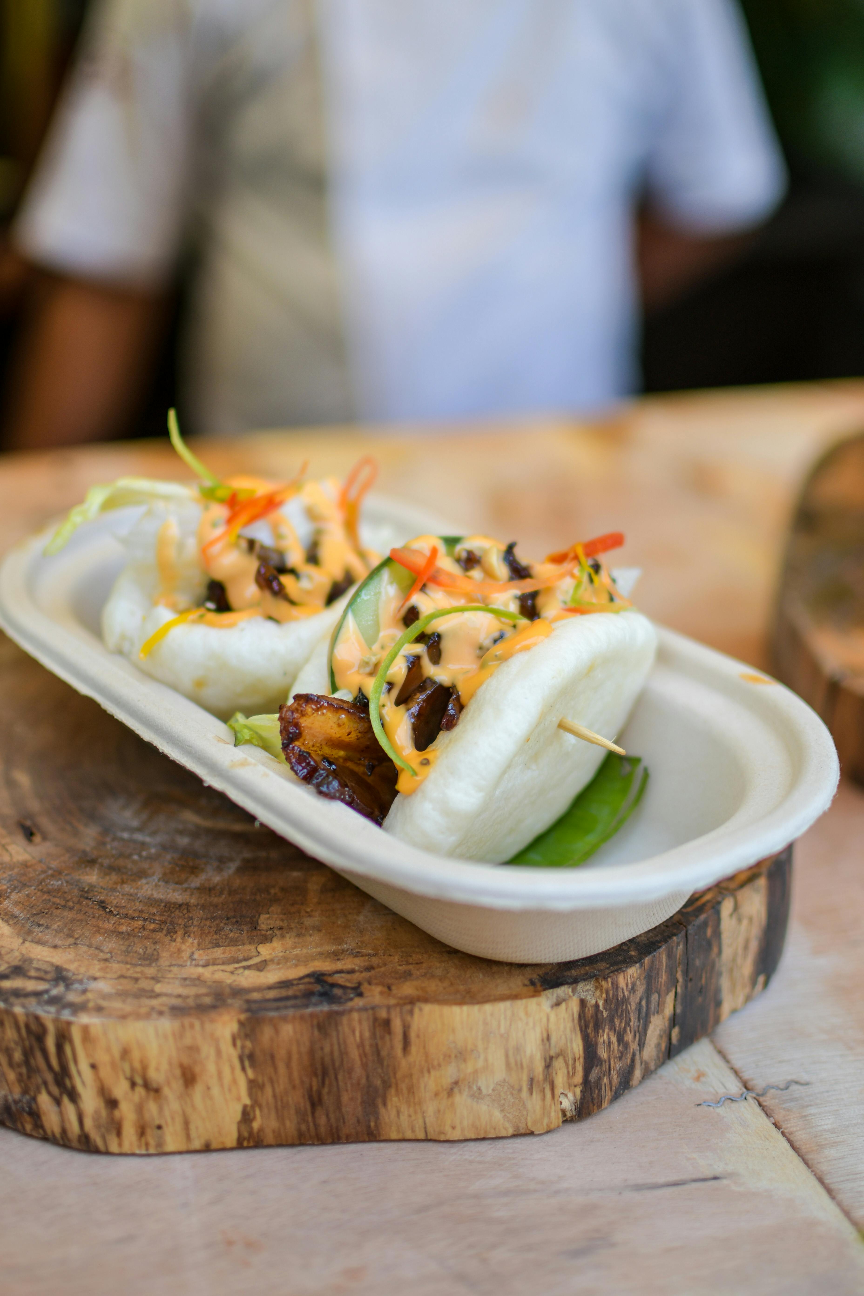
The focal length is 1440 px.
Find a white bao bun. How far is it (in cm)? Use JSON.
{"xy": [527, 739], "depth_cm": 37.2}
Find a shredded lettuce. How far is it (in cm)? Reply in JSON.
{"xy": [116, 501], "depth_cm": 47.4}
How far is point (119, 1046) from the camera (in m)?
0.364
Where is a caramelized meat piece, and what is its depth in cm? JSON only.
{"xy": [338, 753], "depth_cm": 38.6}
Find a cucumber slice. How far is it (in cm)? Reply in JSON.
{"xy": [369, 605], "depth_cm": 41.0}
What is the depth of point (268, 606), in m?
0.438
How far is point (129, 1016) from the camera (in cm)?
36.4
